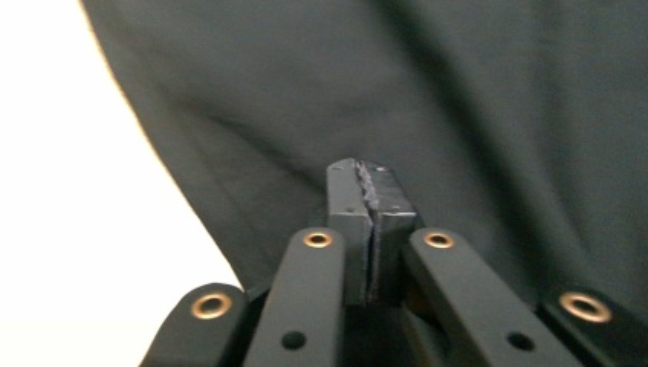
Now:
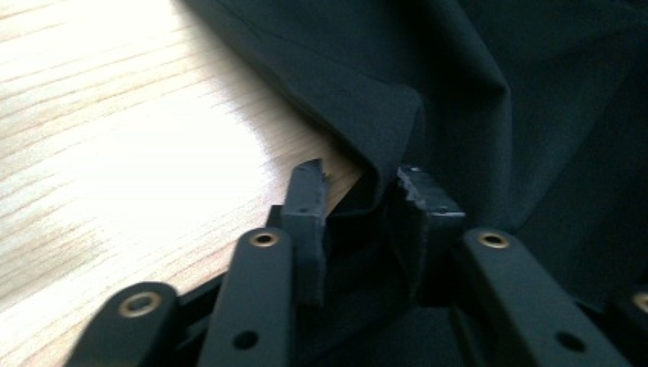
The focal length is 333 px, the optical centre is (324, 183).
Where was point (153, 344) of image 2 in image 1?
on the gripper
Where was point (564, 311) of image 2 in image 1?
on the gripper
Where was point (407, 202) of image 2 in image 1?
on the gripper
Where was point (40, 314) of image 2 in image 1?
out of view
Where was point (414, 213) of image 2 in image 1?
on the gripper
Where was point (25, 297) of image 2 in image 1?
out of view
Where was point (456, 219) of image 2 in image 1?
on the gripper
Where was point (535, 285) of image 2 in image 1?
on the gripper
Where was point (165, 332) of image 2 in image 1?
on the gripper
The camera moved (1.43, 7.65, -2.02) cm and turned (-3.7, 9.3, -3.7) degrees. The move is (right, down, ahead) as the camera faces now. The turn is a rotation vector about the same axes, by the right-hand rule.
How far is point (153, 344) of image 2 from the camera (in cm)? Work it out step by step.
Match in image 1: it moves with the camera, so can't triangulate
Estimated depth ≈ 5.0 cm
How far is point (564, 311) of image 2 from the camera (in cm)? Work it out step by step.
Match in image 1: it moves with the camera, so can't triangulate
Estimated depth ≈ 5.3 cm
